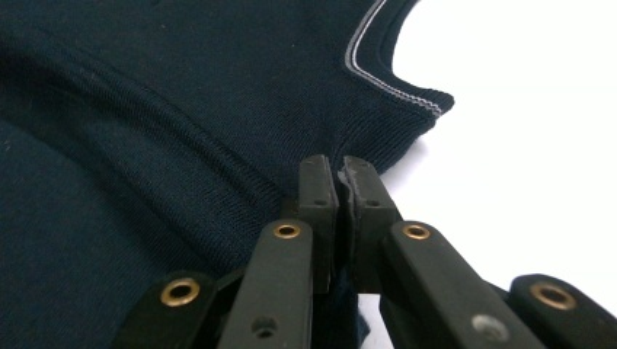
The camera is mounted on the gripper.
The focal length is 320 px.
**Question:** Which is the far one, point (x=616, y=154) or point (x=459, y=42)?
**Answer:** point (x=459, y=42)

